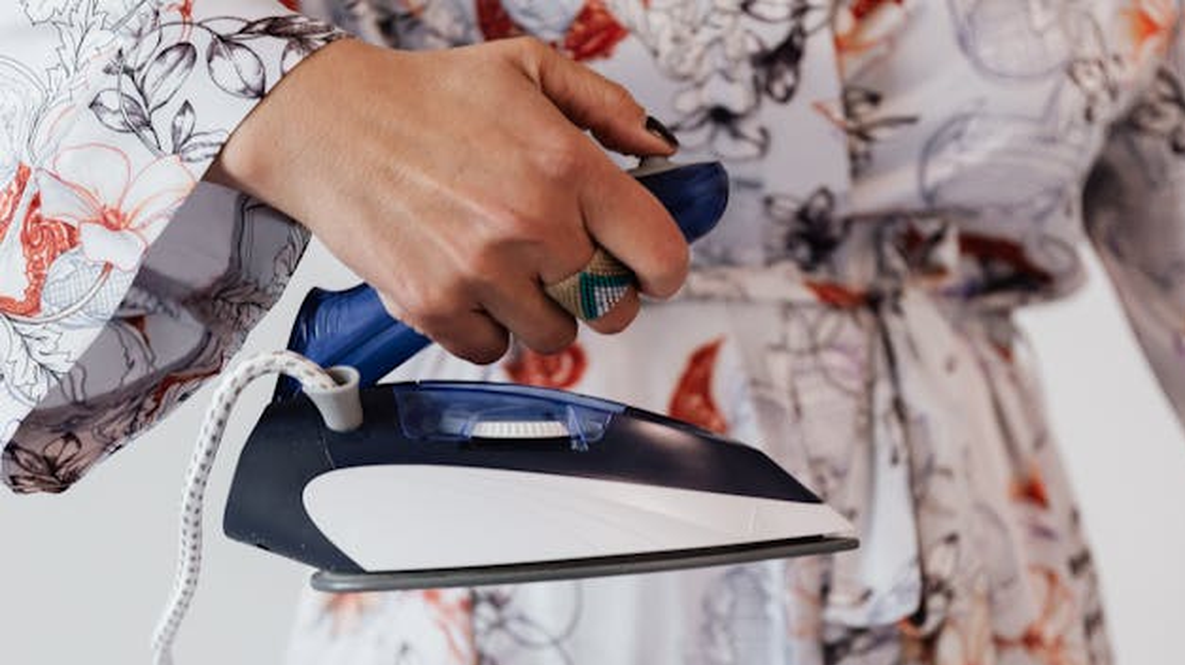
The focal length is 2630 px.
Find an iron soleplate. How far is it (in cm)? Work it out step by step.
Position in the image: (579, 567)
Edges: (314, 586), (855, 545)
Size in the image = sqrt((855 - 314)^2 + (586 - 545)^2) = 543 px
Actual size: about 21.8 cm
Distance from the camera = focal length * actual size / size in the image = 2630 * 21.8 / 543 = 105.6 cm
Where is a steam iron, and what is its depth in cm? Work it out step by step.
Position in the image: (503, 465)
Edges: (237, 465), (849, 528)
Size in the image = sqrt((849 - 237)^2 + (528 - 465)^2) = 615 px
Actual size: about 24.7 cm
Distance from the camera = focal length * actual size / size in the image = 2630 * 24.7 / 615 = 105.6 cm
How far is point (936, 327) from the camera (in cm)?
137.6
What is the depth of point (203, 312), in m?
1.07
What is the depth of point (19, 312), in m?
1.03
